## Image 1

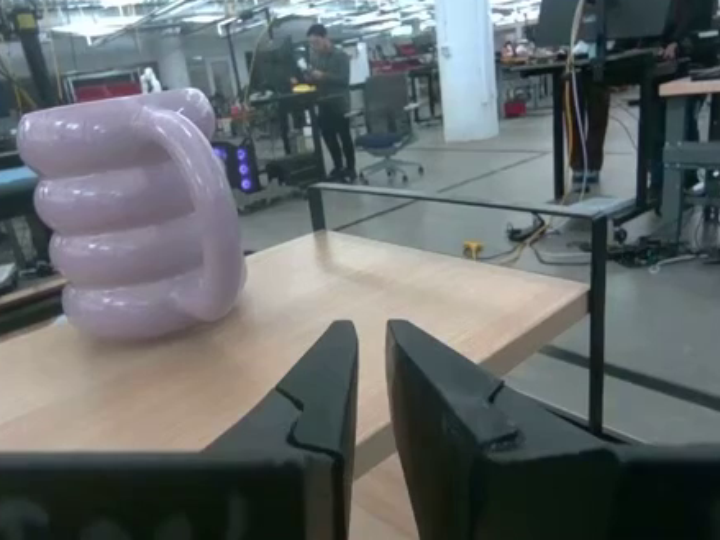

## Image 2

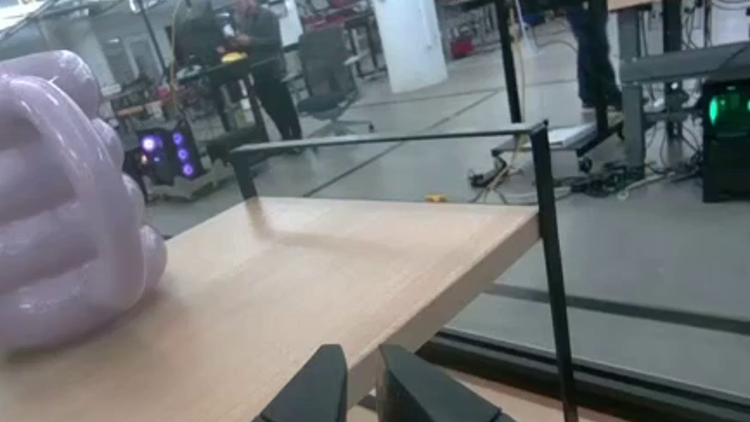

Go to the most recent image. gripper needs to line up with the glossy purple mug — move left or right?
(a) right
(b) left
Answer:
b
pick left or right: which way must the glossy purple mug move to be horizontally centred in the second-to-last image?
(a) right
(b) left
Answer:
a
